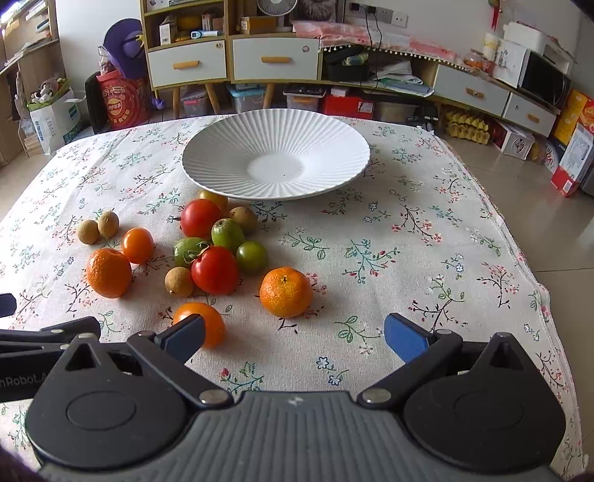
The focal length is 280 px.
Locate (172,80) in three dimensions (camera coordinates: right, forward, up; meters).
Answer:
(-0.553, 0.983, 0.777)

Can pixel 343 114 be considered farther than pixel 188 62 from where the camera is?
Yes

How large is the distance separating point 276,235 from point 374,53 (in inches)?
45.37

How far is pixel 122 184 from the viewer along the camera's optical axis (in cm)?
30.7

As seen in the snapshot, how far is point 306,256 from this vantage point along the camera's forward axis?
23.9cm

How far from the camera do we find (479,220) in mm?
278

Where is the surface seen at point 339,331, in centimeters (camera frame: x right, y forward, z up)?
(3.3, 19.5, -5.8)

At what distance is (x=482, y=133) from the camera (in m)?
1.16

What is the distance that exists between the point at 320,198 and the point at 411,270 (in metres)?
0.12

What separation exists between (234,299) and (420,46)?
4.378ft

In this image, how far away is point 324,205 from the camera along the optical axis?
28.3 cm

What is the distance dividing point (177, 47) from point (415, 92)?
1062 mm

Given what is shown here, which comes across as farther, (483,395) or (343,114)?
(343,114)

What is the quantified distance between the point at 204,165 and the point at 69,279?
7.56 inches

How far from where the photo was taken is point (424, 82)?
102.2 centimetres

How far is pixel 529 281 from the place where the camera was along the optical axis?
0.21m

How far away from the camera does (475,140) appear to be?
3.932 ft

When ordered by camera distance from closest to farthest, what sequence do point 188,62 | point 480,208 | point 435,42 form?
point 480,208 → point 188,62 → point 435,42

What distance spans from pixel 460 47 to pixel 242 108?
4.099 feet

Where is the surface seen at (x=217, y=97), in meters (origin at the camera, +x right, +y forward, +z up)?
(-0.366, 1.136, 0.739)

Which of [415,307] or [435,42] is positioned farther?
[435,42]

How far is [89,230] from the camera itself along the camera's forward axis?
0.23 meters

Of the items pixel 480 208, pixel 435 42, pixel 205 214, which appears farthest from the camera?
pixel 435 42
